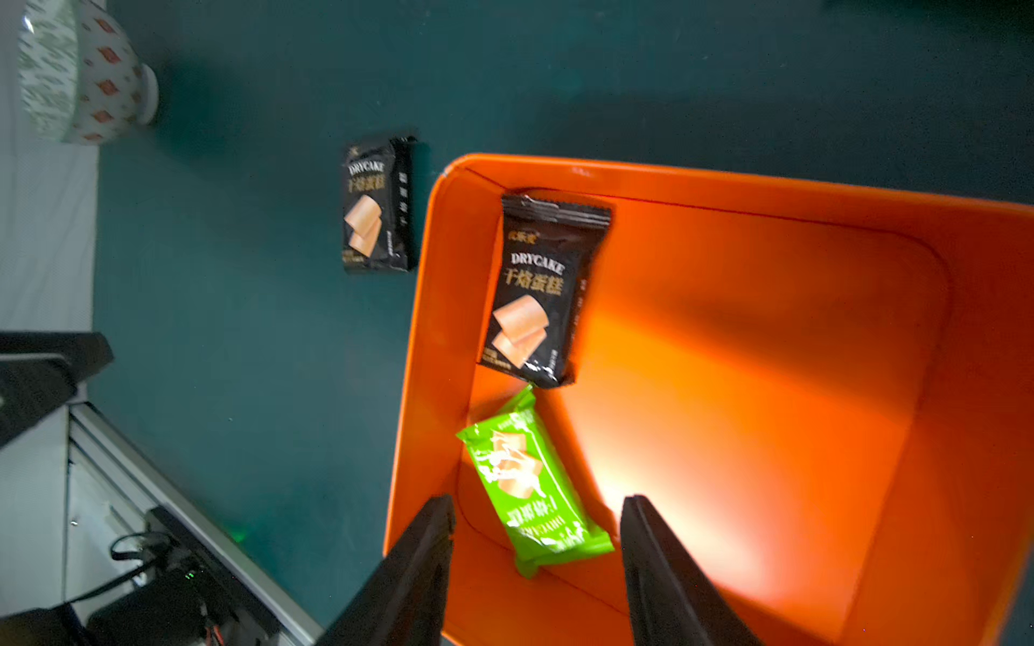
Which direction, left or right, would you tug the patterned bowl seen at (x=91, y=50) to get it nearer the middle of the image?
right
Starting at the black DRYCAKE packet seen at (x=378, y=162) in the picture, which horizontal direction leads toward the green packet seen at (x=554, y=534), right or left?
right
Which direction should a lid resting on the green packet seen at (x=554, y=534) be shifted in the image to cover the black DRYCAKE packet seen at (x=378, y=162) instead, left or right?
left
